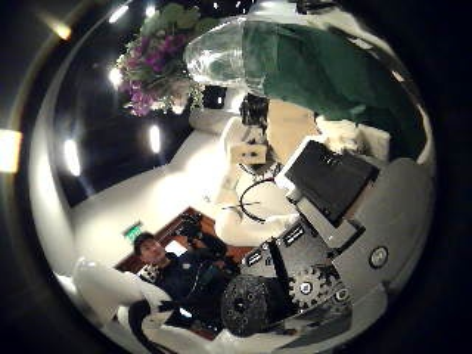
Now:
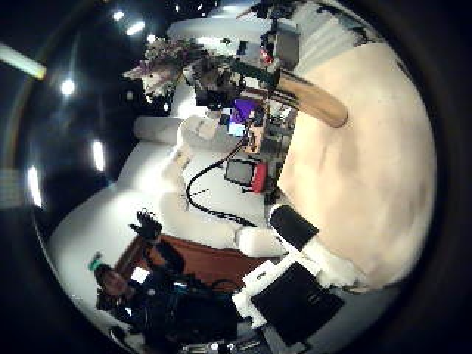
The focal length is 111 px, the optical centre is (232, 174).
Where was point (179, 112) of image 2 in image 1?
[232, 106]
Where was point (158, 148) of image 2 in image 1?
[211, 137]
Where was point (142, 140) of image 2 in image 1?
[197, 130]
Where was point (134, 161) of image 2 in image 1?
[188, 147]
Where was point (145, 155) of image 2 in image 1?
[198, 143]
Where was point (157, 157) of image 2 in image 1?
[209, 145]
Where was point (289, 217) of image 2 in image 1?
moved
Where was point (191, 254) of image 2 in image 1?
hidden
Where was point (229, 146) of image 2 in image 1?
hidden
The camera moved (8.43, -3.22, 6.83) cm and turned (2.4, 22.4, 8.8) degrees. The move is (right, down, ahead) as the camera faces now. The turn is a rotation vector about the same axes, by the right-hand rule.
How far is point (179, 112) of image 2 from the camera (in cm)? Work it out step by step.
Match in image 1: (232, 106)
Lens distortion: too large to triangulate
Depth by eye ≈ 348.3 cm
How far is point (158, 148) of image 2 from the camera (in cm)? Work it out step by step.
Match in image 1: (211, 137)
Lens distortion: too large to triangulate
Depth by eye ≈ 237.2 cm
